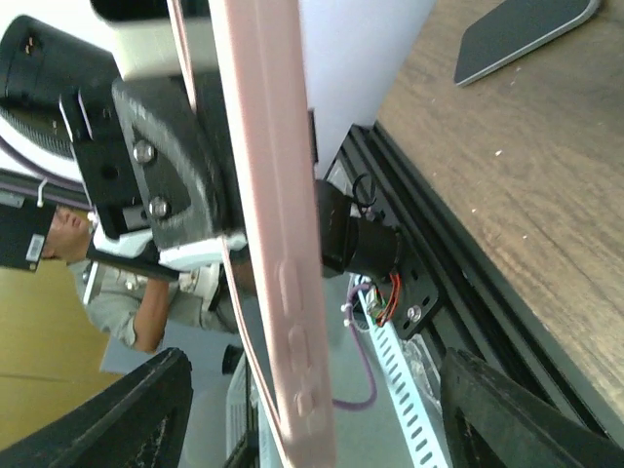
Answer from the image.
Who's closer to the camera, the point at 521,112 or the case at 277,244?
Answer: the case at 277,244
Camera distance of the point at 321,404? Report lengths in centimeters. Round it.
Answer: roughly 8 centimeters
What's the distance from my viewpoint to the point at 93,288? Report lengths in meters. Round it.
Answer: roughly 0.87 meters
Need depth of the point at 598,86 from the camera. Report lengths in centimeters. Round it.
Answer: roughly 27 centimeters
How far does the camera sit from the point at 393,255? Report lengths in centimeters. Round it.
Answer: roughly 41 centimeters
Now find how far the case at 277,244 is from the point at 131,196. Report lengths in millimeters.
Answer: roughly 124 millimeters
